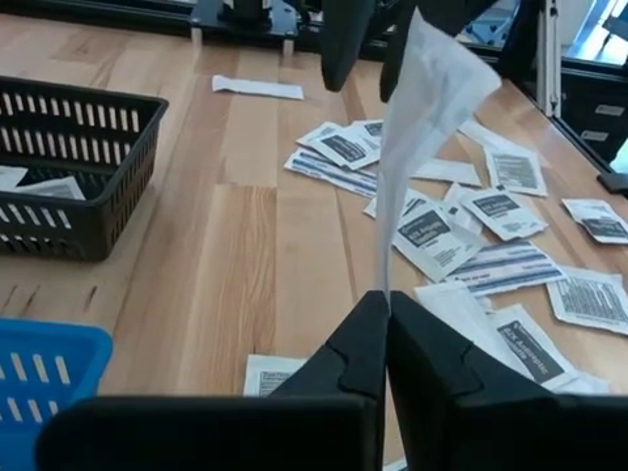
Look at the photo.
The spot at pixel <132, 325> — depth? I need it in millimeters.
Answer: 218
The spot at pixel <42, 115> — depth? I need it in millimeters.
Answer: 285
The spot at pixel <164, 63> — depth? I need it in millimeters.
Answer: 463
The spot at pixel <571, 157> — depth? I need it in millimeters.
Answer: 416
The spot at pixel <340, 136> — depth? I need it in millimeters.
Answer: 380
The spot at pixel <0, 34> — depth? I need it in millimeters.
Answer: 464
